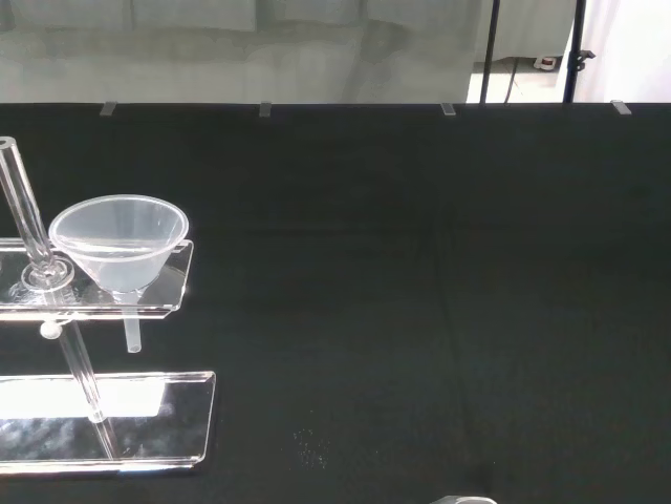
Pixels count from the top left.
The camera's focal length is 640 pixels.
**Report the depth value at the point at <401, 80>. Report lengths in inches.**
roughly 42.4 inches

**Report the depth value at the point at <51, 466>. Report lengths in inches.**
roughly 21.4 inches

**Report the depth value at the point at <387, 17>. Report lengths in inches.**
roughly 39.7 inches

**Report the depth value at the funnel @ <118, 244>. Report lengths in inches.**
roughly 18.7 inches

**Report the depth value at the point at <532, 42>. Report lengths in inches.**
roughly 56.6 inches

